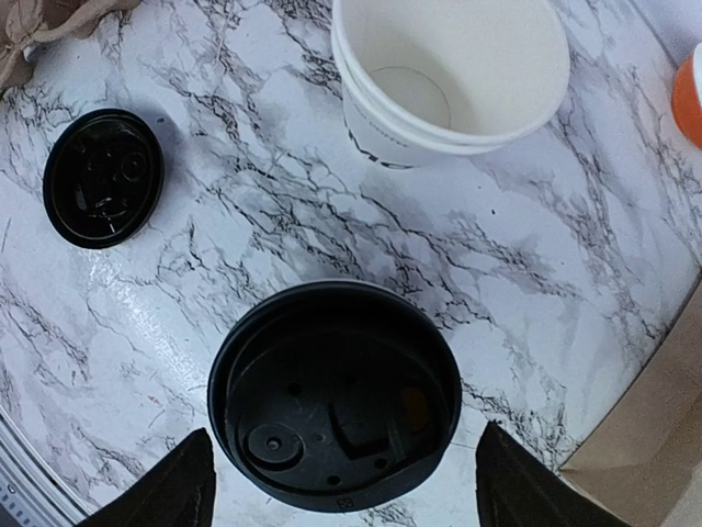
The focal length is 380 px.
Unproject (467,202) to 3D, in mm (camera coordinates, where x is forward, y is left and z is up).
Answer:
(240, -83, 38)

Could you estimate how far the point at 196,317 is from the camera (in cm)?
23.0

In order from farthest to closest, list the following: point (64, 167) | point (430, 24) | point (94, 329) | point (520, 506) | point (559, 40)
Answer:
point (94, 329) → point (64, 167) → point (430, 24) → point (559, 40) → point (520, 506)

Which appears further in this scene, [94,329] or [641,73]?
[641,73]

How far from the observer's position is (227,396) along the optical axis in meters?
0.11

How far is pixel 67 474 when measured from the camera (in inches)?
8.95

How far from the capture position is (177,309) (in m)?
0.23

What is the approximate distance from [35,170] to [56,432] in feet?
0.68

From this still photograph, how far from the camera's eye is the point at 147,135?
0.20m

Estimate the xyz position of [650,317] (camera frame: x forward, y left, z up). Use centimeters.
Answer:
(26.0, -27.8, -5.2)

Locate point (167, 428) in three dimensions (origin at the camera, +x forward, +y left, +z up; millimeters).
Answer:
(232, 124, -120)

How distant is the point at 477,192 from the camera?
0.787ft

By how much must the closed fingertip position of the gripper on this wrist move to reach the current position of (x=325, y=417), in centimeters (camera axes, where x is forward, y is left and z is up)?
(1.6, 0.6, 0.4)

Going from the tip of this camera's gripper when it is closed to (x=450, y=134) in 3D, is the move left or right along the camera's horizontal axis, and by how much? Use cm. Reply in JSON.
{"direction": "right", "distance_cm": 3.2}

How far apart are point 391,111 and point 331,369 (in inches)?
3.14

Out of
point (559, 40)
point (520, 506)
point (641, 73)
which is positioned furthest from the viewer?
point (641, 73)

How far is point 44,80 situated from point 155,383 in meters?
0.25

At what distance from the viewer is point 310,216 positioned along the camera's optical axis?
23.2cm

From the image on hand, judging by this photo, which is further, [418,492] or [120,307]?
[418,492]

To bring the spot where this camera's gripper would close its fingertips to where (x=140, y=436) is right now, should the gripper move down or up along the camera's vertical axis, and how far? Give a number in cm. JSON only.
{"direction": "down", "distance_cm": 7.7}

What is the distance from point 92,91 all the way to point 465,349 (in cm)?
32.4

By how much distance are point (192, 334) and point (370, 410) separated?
161 millimetres

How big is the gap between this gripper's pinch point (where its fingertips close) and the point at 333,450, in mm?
20

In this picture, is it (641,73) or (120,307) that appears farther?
(641,73)

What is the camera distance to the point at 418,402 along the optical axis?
11.0cm

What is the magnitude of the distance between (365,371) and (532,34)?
0.14 metres

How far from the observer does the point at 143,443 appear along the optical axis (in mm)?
231
